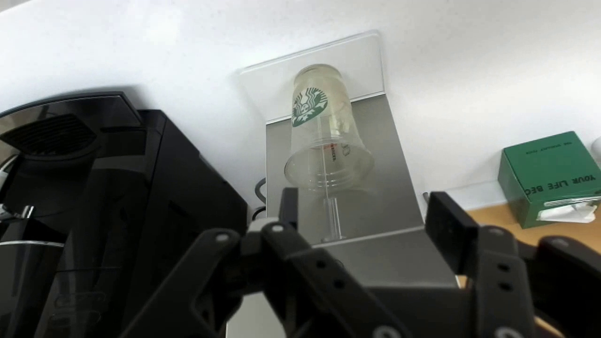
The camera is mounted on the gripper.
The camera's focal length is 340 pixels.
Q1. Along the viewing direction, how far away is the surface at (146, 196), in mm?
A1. Looks like 427 millimeters.

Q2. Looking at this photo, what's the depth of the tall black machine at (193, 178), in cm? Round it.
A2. Its depth is about 54 centimeters.

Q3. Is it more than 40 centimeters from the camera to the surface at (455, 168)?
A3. yes

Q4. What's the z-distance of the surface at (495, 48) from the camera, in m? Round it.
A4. Roughly 0.45 meters.

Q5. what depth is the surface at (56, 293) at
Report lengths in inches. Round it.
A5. 14 inches.

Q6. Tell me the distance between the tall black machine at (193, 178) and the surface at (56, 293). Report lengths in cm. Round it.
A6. Best guess: 24 centimeters.

